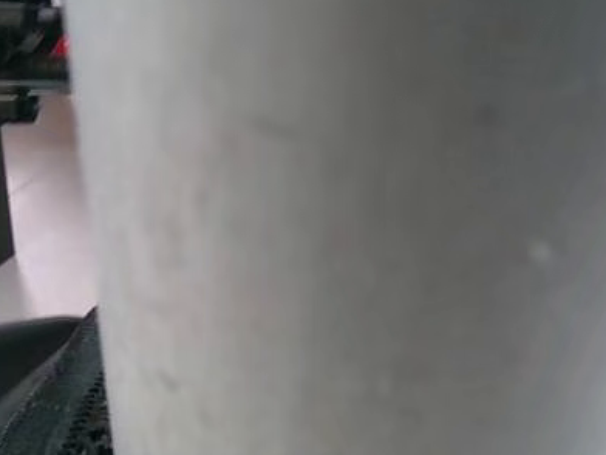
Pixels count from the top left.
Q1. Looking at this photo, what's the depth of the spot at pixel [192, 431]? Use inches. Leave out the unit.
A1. 2.3

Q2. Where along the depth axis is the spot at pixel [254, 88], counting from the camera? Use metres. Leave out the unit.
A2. 0.045

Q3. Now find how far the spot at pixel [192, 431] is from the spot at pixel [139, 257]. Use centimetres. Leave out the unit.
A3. 1.7

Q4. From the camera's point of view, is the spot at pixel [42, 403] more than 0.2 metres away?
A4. no

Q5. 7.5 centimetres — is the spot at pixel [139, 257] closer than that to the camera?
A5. yes

